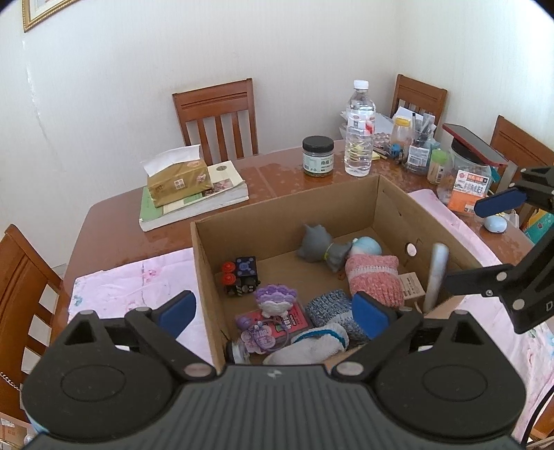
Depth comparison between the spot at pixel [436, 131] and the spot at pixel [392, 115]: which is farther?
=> The spot at pixel [392, 115] is the more distant one.
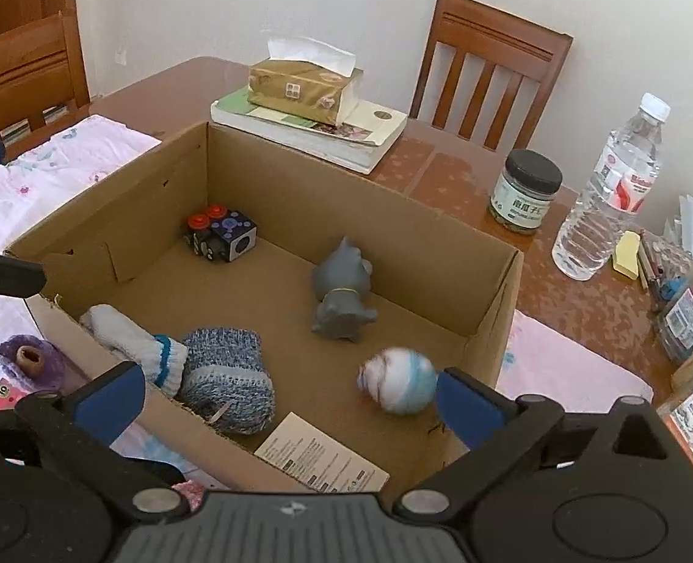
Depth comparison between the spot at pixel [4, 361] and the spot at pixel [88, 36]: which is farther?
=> The spot at pixel [88, 36] is the more distant one.
